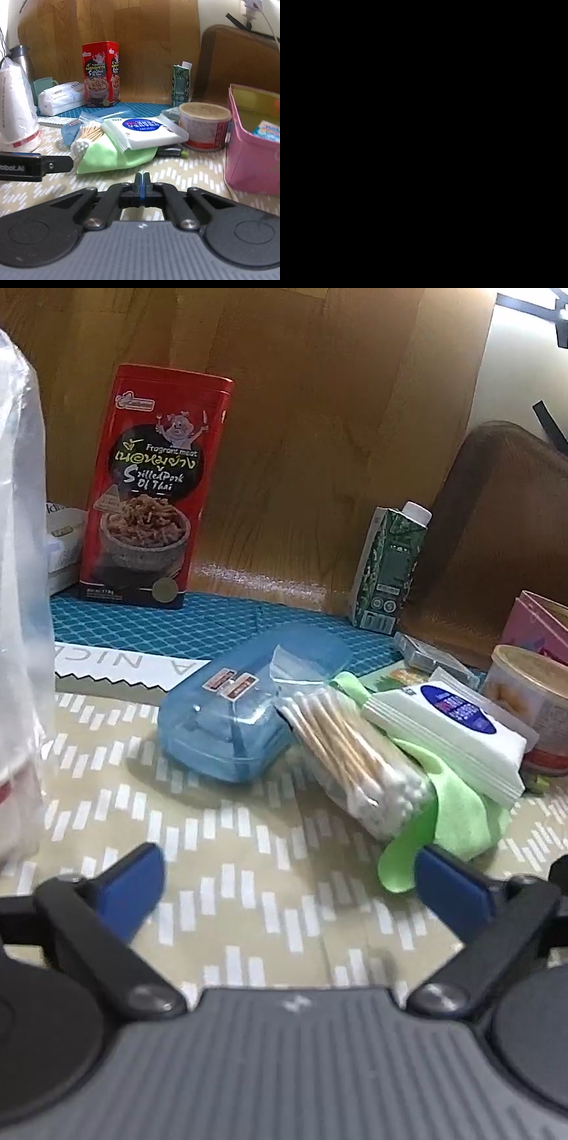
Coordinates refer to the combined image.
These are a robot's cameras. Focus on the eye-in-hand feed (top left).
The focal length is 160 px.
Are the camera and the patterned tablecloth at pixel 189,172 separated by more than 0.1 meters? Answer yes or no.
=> yes
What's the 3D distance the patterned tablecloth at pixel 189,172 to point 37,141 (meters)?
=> 0.261 meters
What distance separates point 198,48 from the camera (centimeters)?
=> 38.8 centimeters
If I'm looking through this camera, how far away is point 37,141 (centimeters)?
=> 25.3 centimeters
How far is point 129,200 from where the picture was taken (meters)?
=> 0.089 meters
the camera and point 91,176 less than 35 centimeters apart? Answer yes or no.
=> yes
